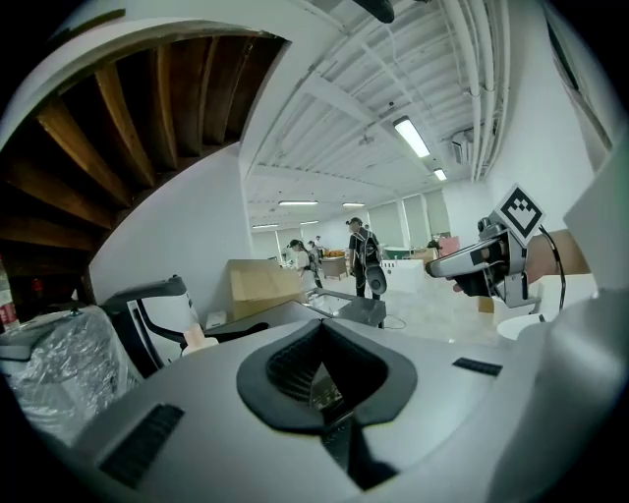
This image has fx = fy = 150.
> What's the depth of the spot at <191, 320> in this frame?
Around 86.1 cm
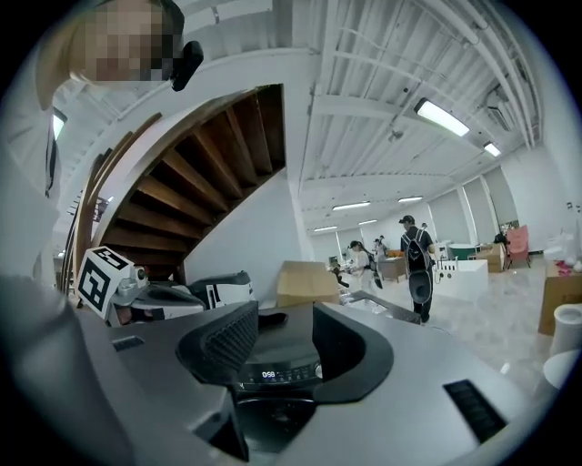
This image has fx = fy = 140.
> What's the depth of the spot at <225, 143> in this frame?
Around 101.8 cm
